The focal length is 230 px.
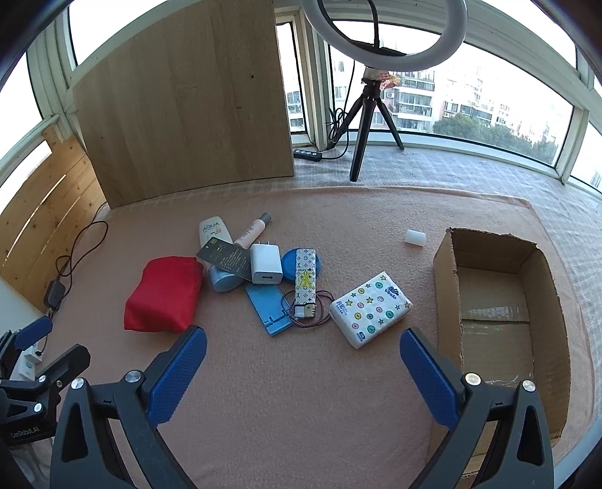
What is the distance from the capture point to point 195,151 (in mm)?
401

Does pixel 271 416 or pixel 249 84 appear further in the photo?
pixel 249 84

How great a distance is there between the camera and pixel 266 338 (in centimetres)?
25.0

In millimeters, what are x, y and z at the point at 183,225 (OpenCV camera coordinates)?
(-225, -67, 391)

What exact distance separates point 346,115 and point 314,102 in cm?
7.1

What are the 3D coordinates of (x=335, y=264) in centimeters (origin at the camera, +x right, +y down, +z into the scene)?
(4.2, 0.5, 29.9)

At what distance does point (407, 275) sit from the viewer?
27.5 centimetres

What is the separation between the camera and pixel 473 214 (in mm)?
324

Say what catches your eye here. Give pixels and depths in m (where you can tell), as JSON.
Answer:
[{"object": "cardboard box", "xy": [504, 312]}, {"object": "pink blanket", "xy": [301, 406], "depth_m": 0.201}]

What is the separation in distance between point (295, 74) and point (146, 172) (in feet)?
1.349

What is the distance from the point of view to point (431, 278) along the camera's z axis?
0.877 ft

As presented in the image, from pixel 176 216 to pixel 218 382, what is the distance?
33.3 cm

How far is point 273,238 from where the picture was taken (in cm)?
33.8

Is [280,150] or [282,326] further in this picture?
[280,150]

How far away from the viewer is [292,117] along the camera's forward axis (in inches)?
19.00

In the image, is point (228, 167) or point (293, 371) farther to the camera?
point (228, 167)

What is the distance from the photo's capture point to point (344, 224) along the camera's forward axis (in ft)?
1.113

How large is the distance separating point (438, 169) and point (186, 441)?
0.635 metres
